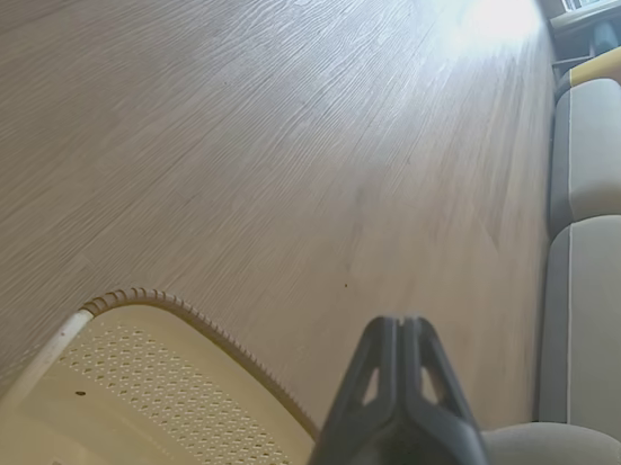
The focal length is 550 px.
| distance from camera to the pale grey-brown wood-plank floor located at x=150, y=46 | 72 centimetres |
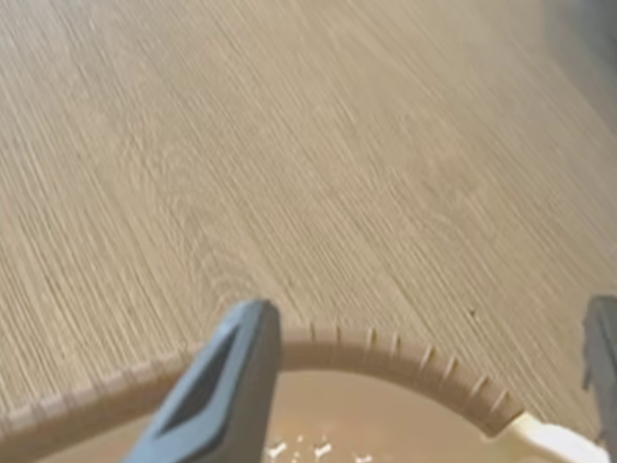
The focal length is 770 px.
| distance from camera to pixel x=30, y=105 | 43 centimetres |
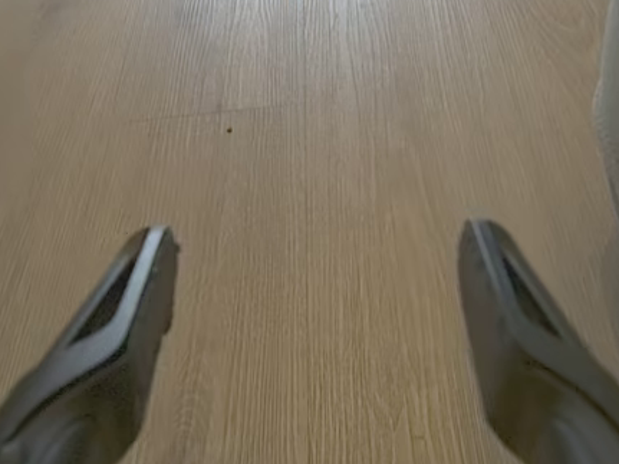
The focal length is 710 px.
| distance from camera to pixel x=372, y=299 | 49 centimetres |
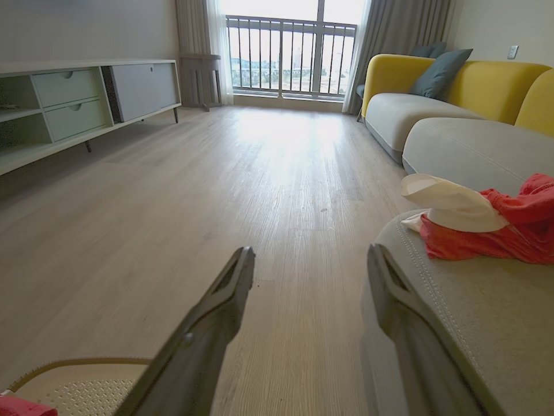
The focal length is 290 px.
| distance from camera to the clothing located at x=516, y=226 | 31 centimetres |
